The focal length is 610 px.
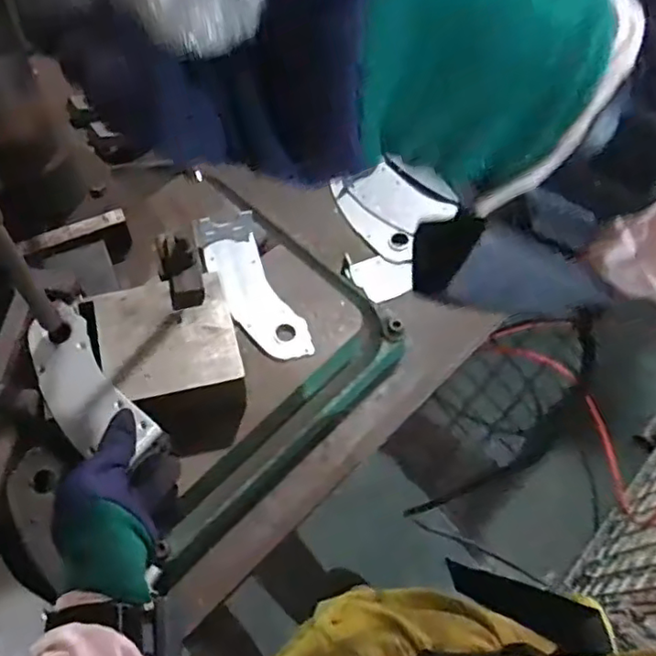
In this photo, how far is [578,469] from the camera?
142.8 centimetres

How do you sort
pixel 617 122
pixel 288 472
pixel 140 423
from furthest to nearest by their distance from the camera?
pixel 288 472
pixel 140 423
pixel 617 122

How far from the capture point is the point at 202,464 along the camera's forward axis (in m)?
0.588

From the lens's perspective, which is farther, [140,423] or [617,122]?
[140,423]

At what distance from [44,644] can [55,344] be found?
0.261 m

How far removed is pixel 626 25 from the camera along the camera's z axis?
198mm

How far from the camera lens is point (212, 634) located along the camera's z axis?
1.211 metres

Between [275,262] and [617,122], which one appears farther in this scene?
[275,262]

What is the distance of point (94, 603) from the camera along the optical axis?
15.57 inches

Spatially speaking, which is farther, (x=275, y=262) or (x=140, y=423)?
(x=275, y=262)

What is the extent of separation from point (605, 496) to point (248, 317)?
3.436ft

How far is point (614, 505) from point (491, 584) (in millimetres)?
944

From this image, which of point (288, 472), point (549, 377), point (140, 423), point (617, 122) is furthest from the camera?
point (549, 377)

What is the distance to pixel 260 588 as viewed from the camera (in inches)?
50.06

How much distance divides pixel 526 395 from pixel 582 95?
136.1cm

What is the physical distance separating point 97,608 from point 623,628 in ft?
3.002

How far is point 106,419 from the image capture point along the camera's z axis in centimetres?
51.0

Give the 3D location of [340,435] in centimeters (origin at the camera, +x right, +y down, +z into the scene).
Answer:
(0.5, 11.9, 68.5)

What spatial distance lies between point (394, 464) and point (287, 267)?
0.813m

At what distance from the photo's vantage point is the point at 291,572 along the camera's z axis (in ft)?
4.276

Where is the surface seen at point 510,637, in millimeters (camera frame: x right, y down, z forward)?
(106, 191, 403)

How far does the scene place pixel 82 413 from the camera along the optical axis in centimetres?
50.7

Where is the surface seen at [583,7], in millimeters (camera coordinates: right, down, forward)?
(67, -87, 185)
